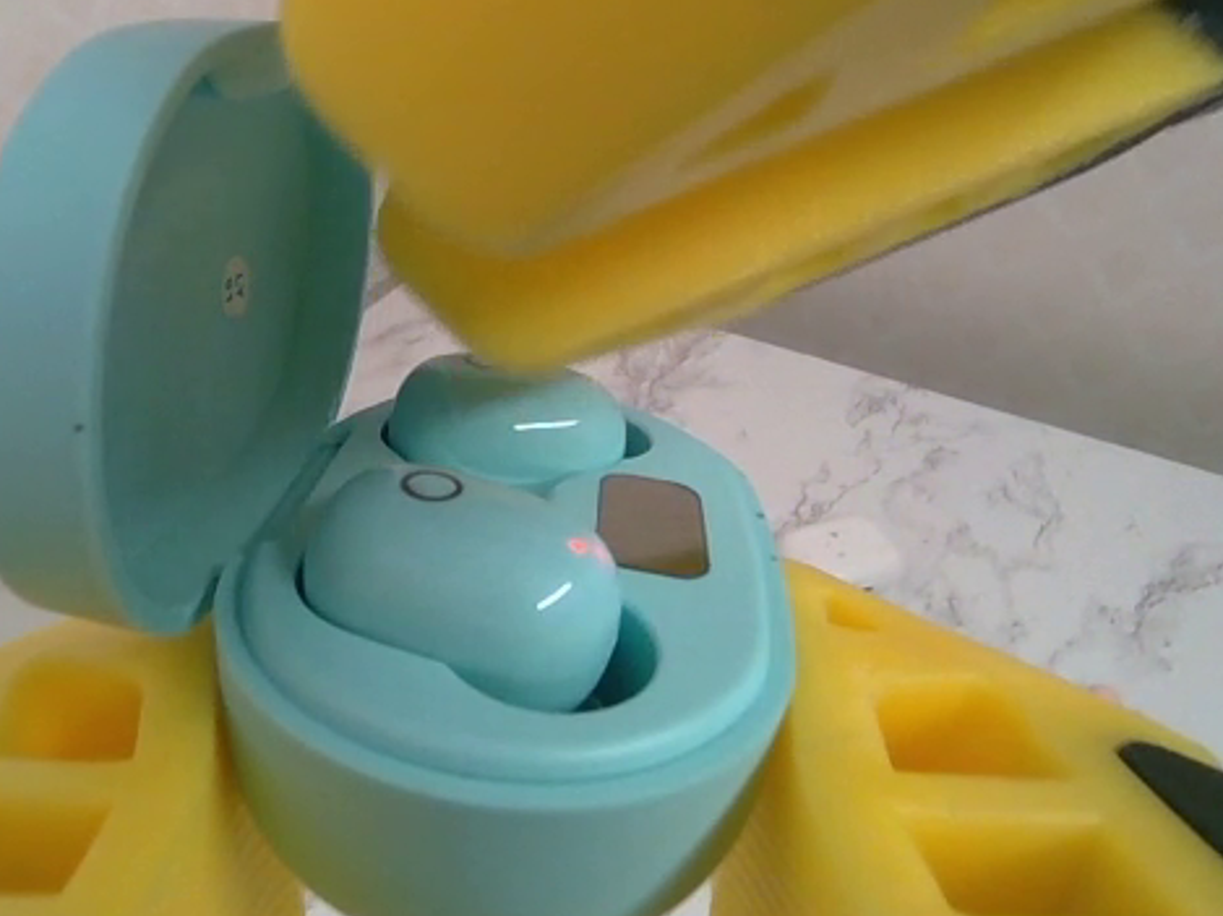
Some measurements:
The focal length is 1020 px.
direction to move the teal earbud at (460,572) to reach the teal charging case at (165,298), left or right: left
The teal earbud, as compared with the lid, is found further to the right in the image.
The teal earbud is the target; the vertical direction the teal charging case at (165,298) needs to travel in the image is down.
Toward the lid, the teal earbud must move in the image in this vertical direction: up.
